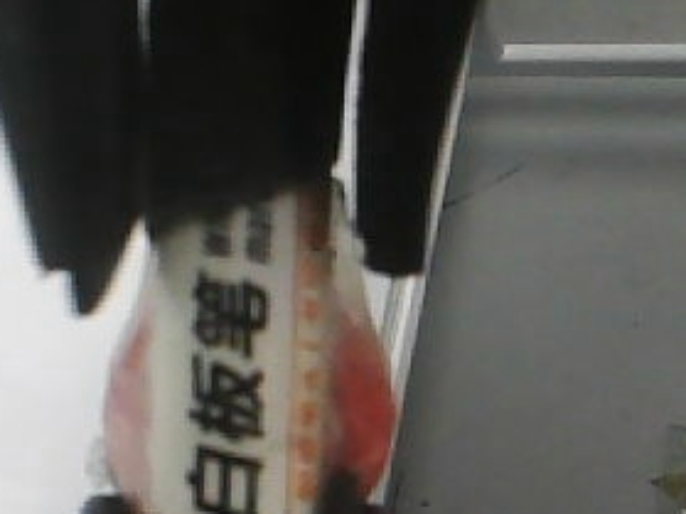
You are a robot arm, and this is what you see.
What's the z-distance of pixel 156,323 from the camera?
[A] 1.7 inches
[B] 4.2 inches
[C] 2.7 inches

B

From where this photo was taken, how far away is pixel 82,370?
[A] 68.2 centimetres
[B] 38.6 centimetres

B

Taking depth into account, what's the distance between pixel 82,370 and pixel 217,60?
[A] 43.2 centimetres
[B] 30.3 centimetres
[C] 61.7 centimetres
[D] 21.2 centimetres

B

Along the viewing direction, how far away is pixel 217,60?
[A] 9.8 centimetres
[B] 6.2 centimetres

A

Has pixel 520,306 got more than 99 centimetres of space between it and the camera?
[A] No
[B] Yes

B

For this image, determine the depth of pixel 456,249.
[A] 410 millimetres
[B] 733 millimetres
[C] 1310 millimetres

C

